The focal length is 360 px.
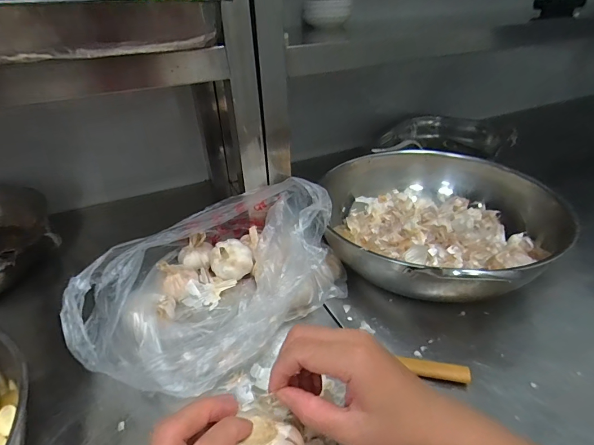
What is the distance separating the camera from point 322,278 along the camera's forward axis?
0.47 m

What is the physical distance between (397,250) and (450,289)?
8.8 cm

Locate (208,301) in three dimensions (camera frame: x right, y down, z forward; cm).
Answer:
(-12.2, 10.9, 49.5)

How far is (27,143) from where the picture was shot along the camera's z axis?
941 mm

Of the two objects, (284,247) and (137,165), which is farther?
(137,165)

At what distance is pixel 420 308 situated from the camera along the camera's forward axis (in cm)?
50.3

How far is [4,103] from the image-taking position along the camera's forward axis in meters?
0.89

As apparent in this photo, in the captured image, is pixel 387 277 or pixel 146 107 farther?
pixel 146 107

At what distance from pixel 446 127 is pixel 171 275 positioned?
90.9cm

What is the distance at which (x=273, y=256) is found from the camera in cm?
46.8

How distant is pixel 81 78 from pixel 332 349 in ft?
3.42

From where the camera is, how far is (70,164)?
1.01 metres

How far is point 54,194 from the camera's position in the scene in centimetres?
100.8

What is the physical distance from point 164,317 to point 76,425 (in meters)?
0.13

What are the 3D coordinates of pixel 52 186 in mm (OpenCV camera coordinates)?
(-688, -100, 1003)

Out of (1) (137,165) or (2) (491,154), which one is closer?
(2) (491,154)

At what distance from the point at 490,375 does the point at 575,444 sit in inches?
3.31

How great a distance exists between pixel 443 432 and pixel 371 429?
52mm

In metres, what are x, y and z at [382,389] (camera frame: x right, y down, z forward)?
(0.057, 0.112, 0.239)

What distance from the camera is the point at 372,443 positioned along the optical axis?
0.23 m

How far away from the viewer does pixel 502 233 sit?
0.58 meters

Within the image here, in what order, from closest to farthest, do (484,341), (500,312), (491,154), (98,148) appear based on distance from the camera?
(484,341), (500,312), (491,154), (98,148)

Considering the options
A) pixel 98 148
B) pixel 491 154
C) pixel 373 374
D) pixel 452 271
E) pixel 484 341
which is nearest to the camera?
pixel 373 374
